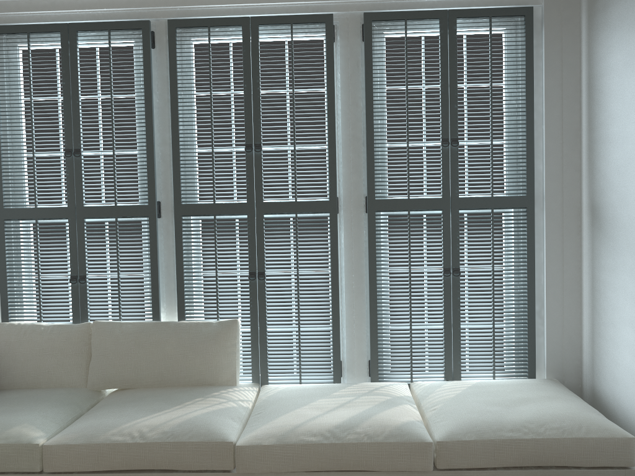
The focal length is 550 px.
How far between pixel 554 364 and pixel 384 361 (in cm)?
90

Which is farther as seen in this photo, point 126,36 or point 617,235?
point 126,36

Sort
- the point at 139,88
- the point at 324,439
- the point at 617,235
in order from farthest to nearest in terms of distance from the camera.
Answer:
1. the point at 139,88
2. the point at 617,235
3. the point at 324,439

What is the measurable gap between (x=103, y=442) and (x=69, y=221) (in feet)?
4.10

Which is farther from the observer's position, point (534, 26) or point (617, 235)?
point (534, 26)

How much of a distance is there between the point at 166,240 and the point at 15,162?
0.93 meters

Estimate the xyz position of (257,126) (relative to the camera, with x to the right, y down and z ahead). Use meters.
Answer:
(-0.32, -0.58, 2.87)

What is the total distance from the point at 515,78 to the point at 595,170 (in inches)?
25.0

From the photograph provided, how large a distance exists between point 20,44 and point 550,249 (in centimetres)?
303

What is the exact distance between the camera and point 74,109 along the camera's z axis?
9.50 feet

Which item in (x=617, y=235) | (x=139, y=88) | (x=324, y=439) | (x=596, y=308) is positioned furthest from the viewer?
(x=139, y=88)

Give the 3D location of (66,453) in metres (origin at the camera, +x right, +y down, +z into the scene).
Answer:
(-1.00, 0.86, 2.19)

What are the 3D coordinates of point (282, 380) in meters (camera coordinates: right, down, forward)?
(-0.19, 0.79, 3.02)

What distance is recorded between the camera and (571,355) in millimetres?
2886

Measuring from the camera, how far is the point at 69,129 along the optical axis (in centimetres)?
290

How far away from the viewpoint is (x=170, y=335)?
283 cm

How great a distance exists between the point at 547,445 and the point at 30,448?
2.05m

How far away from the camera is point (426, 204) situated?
2.86 m

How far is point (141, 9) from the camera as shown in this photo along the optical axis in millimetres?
2890

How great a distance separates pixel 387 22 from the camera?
114 inches

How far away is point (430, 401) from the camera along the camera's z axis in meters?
2.57

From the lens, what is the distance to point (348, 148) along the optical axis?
2920 mm

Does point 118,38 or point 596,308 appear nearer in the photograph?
point 596,308
